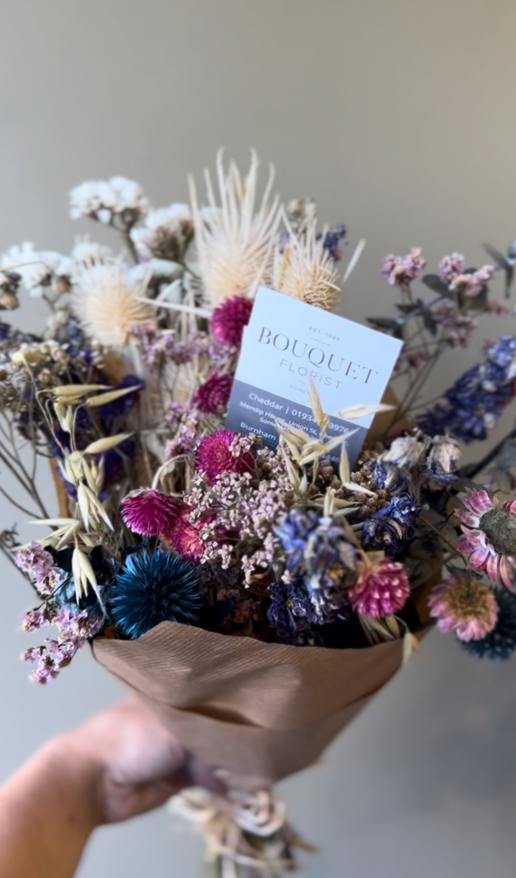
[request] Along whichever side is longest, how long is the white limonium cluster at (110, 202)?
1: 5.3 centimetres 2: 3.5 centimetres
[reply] 2
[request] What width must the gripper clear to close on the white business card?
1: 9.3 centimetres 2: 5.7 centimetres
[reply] 2
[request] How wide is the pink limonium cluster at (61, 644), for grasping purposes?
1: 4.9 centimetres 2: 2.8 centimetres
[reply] 2
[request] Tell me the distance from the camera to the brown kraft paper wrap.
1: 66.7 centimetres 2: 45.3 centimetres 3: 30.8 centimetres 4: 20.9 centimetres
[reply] 3
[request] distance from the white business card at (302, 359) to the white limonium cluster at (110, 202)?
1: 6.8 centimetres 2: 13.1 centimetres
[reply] 2
